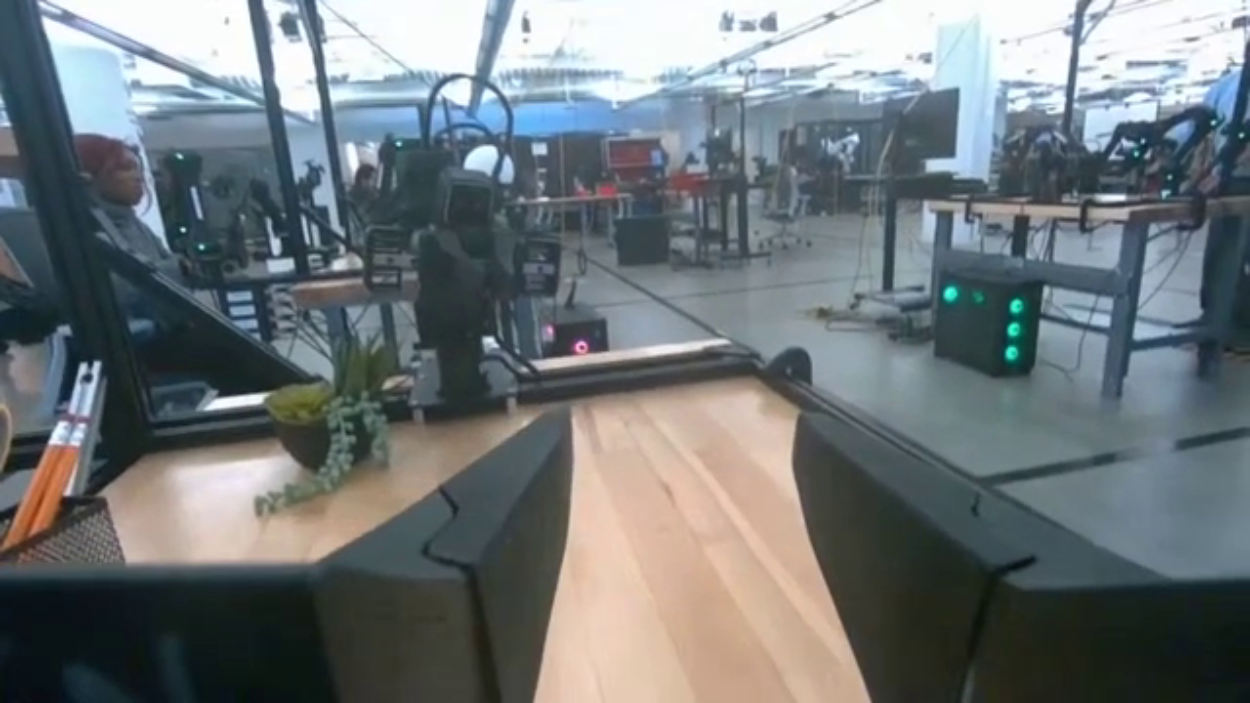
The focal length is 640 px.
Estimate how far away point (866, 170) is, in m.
4.401
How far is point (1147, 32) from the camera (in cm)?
332.3
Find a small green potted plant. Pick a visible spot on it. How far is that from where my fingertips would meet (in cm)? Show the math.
Where the fingertips would meet: at (688, 457), depth ≈ 10.9 cm
Small green potted plant: at (327, 413), depth ≈ 59.2 cm
Forward = object depth - fingertip depth = 59.2 - 10.9 = 48.3 cm
Right of the fingertips ≈ -29.1 cm
Down from the fingertips ≈ 4.1 cm
Total distance = sqrt(forward^2 + right^2 + down^2) = sqrt(48.3^2 + (-29.1)^2 + 4.1^2) = 56.5 cm
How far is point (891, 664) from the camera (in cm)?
7.6
